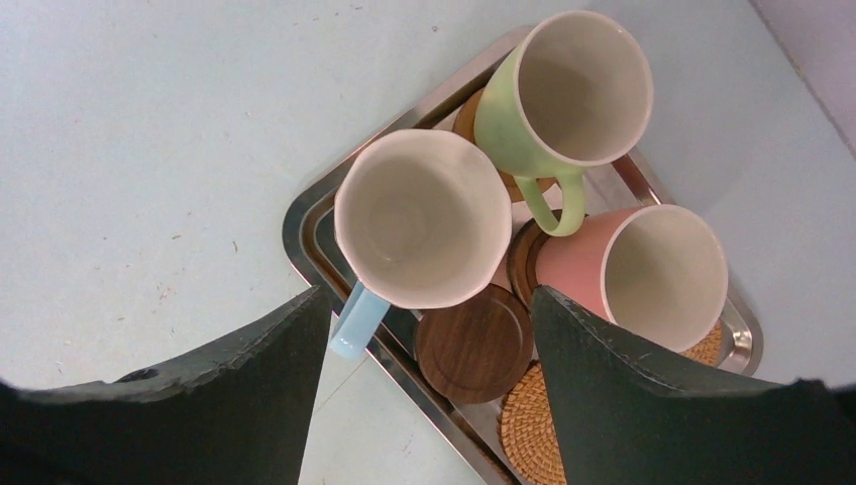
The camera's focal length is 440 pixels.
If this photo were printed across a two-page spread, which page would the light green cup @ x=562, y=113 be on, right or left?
right
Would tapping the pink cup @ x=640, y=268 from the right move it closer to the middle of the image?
yes
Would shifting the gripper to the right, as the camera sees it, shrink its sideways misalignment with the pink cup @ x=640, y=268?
yes
